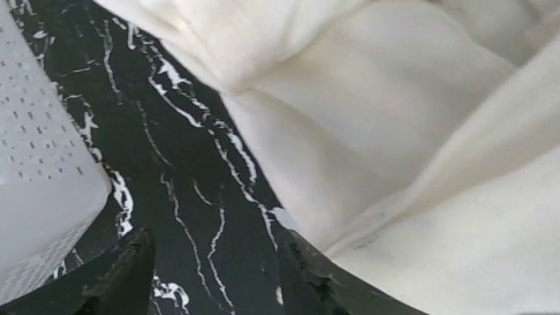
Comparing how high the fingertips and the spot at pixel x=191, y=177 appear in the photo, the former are lower.
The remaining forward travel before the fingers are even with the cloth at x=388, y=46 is 4.9 cm.
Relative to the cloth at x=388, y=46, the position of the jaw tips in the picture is lower.
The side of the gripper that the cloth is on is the right.
